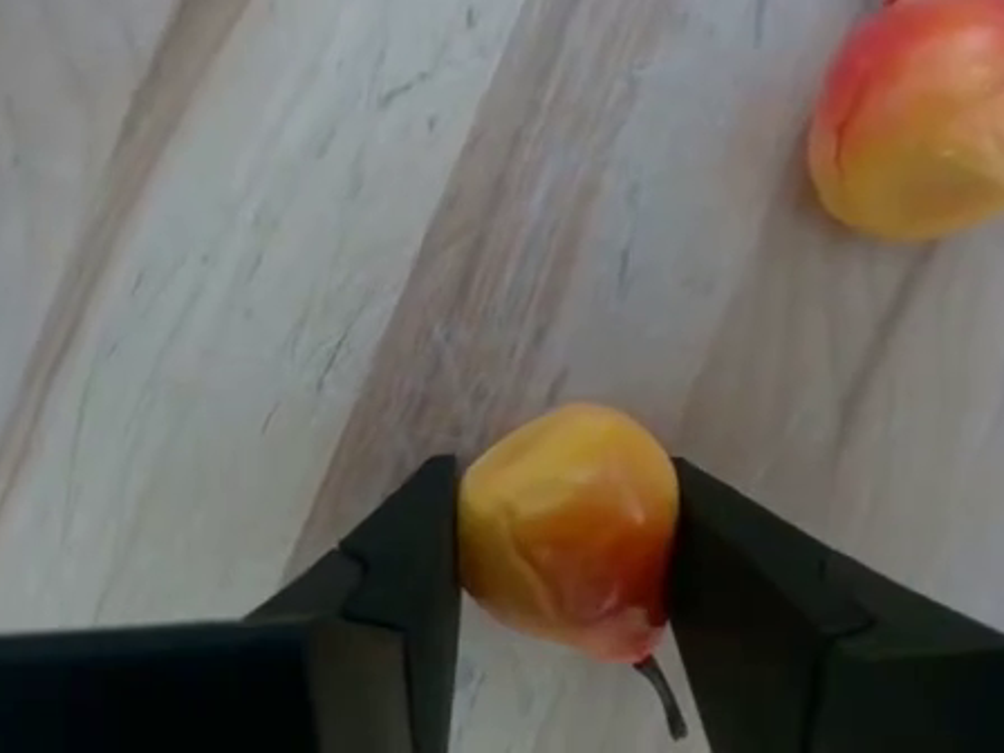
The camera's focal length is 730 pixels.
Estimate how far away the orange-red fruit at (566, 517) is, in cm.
9.1
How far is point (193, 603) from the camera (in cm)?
11.1
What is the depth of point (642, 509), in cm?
8.5
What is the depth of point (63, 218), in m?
0.107
